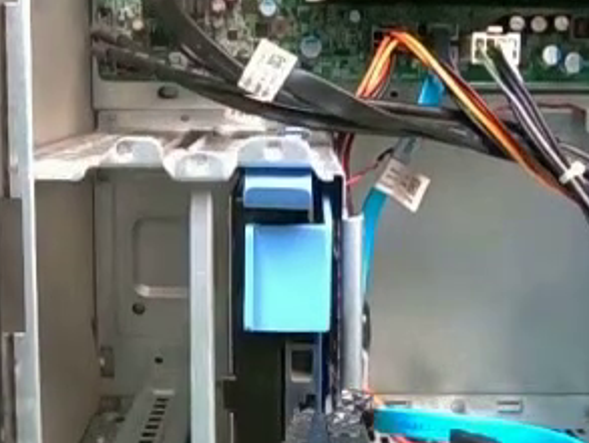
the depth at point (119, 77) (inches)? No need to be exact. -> 13 inches.
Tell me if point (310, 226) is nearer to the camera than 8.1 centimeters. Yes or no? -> No.
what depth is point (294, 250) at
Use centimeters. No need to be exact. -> 20 centimeters.
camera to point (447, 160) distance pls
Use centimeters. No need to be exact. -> 35 centimeters.
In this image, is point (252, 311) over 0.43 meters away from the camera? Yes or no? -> No.
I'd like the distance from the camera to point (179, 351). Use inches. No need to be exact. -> 14 inches.
